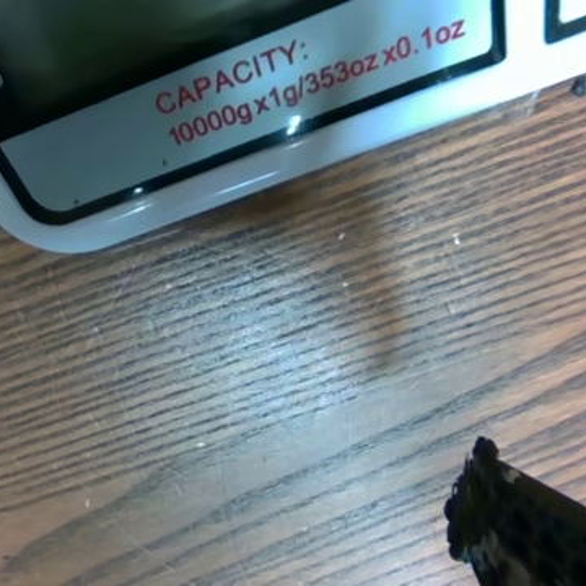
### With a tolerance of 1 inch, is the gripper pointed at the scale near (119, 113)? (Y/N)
N

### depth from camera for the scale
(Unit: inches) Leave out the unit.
2.7

